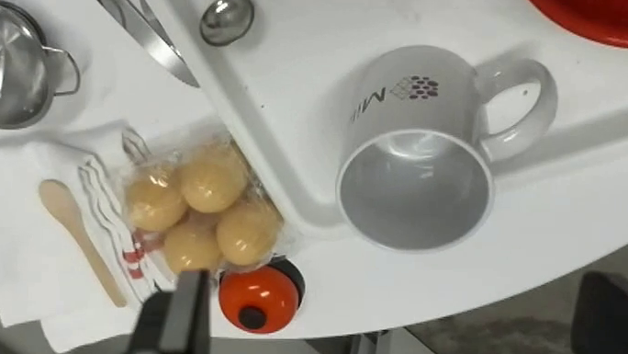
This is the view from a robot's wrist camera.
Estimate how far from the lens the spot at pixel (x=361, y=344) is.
68.7 inches.

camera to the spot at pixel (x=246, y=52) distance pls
Looks like 17.2 inches.

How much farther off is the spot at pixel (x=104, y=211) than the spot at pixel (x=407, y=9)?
Depth difference is 3.5 inches.

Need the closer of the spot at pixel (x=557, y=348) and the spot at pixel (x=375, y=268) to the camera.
The spot at pixel (x=375, y=268).

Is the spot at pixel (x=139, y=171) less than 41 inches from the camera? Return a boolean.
true

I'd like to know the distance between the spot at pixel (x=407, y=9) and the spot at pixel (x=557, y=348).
The distance is about 58.4 inches.

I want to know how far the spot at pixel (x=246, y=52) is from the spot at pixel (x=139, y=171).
About 4.6 inches.

